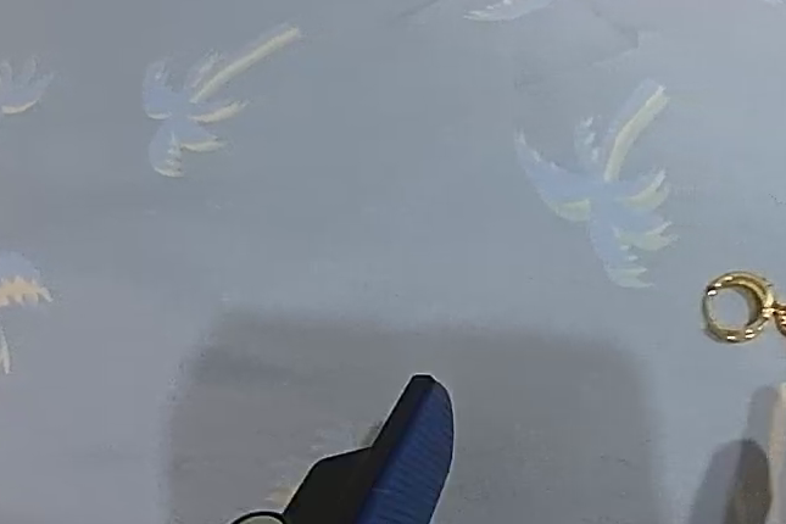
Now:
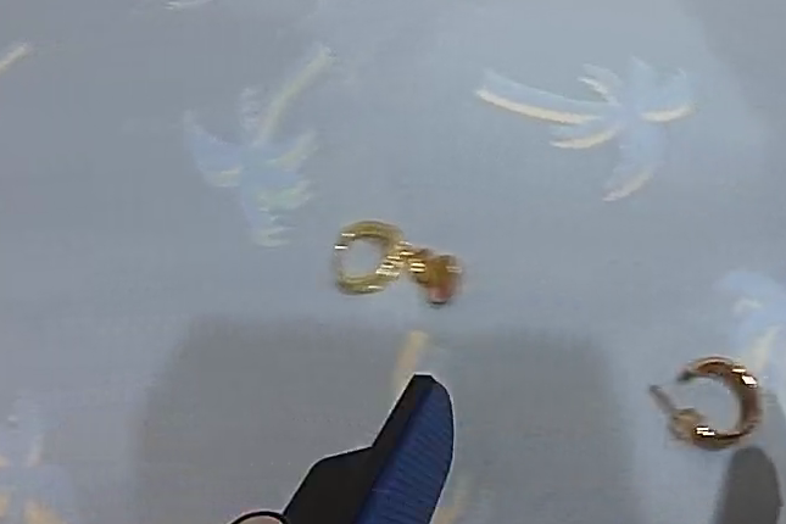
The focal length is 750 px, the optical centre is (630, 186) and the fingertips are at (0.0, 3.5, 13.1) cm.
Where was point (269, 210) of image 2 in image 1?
[627, 249]
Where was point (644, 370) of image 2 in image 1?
out of view
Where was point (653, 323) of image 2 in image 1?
out of view
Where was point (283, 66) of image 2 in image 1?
[615, 98]
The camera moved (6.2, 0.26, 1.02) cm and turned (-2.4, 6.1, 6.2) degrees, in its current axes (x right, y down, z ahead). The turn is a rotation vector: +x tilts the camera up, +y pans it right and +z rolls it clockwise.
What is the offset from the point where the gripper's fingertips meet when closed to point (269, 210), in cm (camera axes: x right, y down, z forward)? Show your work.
Same point in image 1: (627, 249)
Lens distortion: too large to triangulate
Depth: about 15.0 cm
Right of the camera: about -7.8 cm
Down from the camera: about 0.5 cm
Offset = (right, down, depth) - fingertips = (-7.8, 0.5, 15.0) - (0.0, 3.5, 13.1) = (-7.8, -3.0, 1.9) cm
Between the fingers? no
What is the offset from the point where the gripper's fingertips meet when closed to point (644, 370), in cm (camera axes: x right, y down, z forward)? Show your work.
Same point in image 1: out of view, so can't triangulate
Depth: about 14.4 cm
Right of the camera = (x - centre x) * depth / focal length = (644 - 630) * 14.4 / 750 = 0.3 cm
Down from the camera = (y - centre y) * depth / focal length = (370 - 186) * 14.4 / 750 = 3.5 cm
Offset = (right, down, depth) - fingertips = (0.3, 3.5, 14.4) - (0.0, 3.5, 13.1) = (0.3, 0.0, 1.3) cm
Between the fingers? maybe
